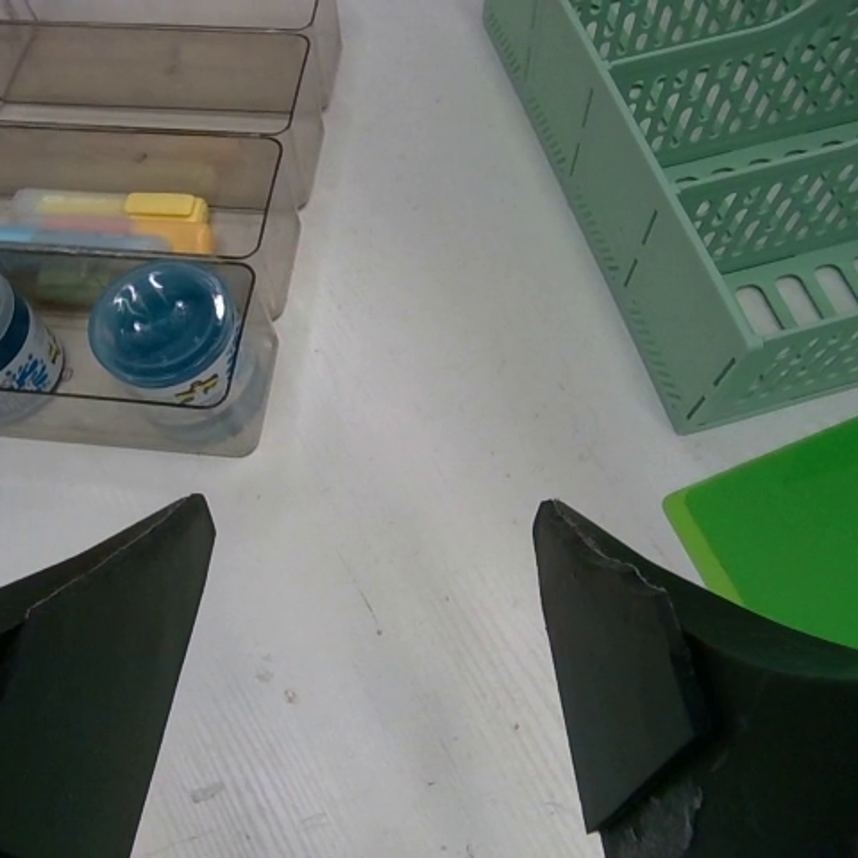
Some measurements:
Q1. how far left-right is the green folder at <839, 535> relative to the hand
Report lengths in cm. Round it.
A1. right by 21

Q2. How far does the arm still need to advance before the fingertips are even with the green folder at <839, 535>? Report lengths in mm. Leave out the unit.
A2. 93

